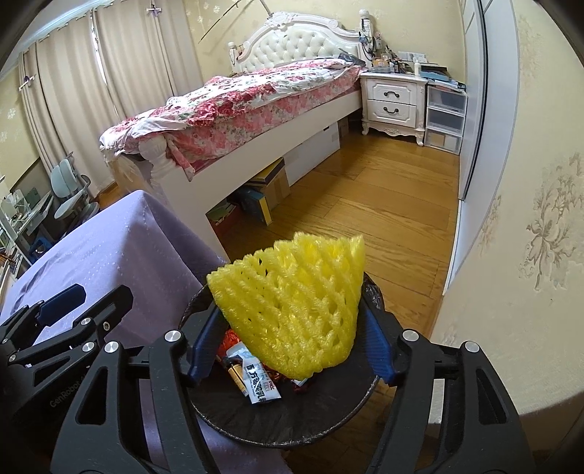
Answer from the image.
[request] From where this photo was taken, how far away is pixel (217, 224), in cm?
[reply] About 102.7 cm from the camera.
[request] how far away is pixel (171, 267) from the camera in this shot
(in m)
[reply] Approximately 0.311 m.
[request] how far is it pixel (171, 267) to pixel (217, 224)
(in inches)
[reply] Straight line: 29.3 in.
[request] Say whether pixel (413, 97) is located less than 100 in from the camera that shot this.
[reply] yep
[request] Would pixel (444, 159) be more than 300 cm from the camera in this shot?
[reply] nope
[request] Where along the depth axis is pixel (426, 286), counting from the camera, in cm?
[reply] Estimated at 71.9 cm.
